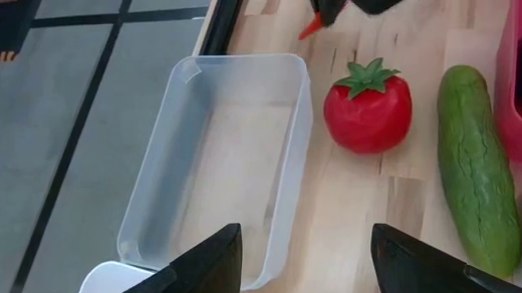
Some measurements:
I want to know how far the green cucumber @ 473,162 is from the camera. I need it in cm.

22.0 cm

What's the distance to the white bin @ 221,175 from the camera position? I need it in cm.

32.3 cm

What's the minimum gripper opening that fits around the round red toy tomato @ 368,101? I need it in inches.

2.5 in

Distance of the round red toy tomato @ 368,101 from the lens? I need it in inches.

9.1 in

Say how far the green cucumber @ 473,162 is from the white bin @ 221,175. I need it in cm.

21.5 cm

